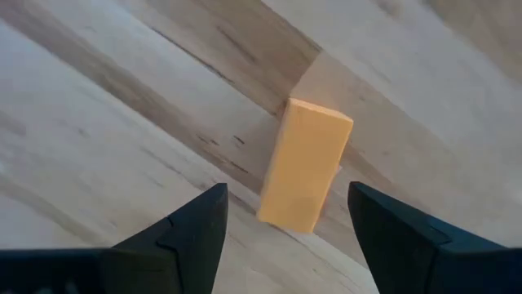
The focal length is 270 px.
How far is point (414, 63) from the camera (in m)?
0.14
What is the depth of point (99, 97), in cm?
15.3
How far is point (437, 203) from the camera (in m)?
0.16
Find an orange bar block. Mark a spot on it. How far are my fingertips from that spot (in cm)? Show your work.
Where the fingertips would meet: at (291, 192), depth: about 10.9 cm
Orange bar block: at (306, 166), depth: about 12.6 cm
Forward = object depth - fingertip depth = 12.6 - 10.9 = 1.7 cm
Right of the fingertips: about 0.9 cm
Down from the fingertips: about -1.0 cm
Total distance = sqrt(forward^2 + right^2 + down^2) = sqrt(1.7^2 + 0.9^2 + (-1.0)^2) = 2.2 cm
